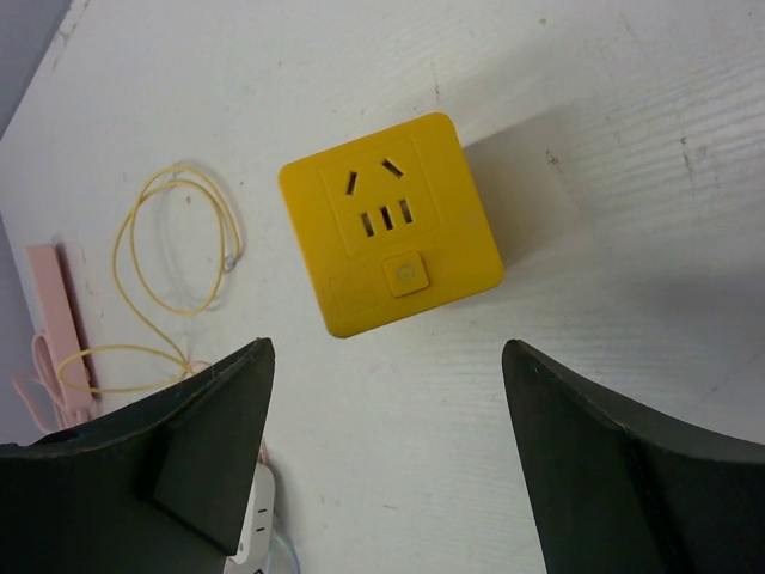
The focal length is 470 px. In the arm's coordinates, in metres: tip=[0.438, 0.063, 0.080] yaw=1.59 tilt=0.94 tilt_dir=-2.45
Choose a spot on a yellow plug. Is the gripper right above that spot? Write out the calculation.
Yellow plug: at (397, 242)
Spot straight below the gripper: (494, 312)
Gap right in the picture ~ 0.002 m
Gap up in the picture ~ 0.034 m
Picture right, in the arm's axes = (cos(yaw), sin(yaw)) = (cos(1.59), sin(1.59)) = (-0.019, 1.000)
Picture up, in the arm's axes = (-sin(yaw), cos(yaw)) = (-1.000, -0.019)
Move = gap right * picture right + gap up * picture up = 0.002 * (-0.019, 1.000) + 0.034 * (-1.000, -0.019) = (-0.034, 0.001) m
Goal = tip + move = (0.438, 0.063) + (-0.034, 0.001) = (0.404, 0.064) m
Distance to move = sqrt((-0.034)**2 + 0.001**2) = 0.034 m
Lined up (within 0.02 m)? 0.034 >= 0.02, so no
